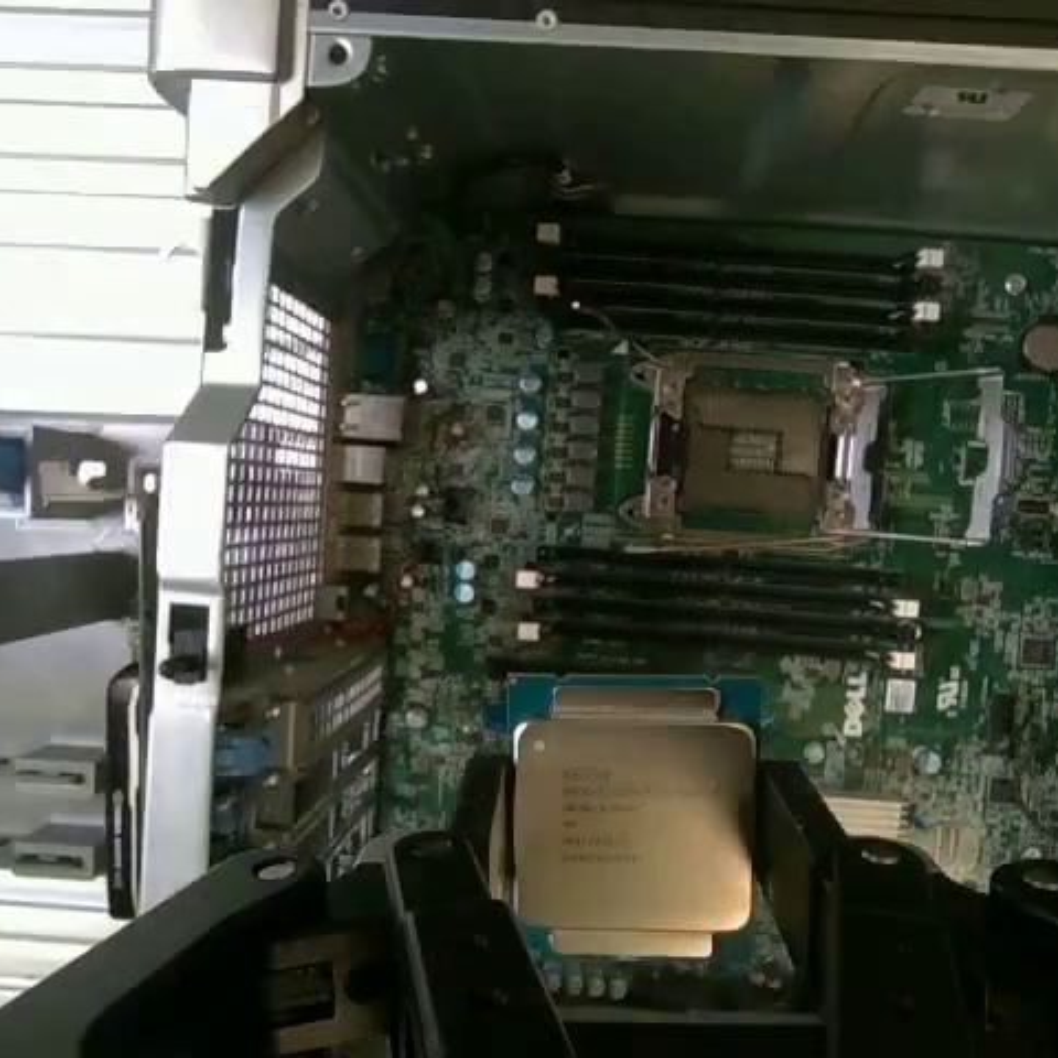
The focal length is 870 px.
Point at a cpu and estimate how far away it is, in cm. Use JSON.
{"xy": [633, 827], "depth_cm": 13.7}
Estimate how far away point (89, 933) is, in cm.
38.9
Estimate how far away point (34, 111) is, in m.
0.384
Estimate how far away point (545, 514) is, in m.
0.361
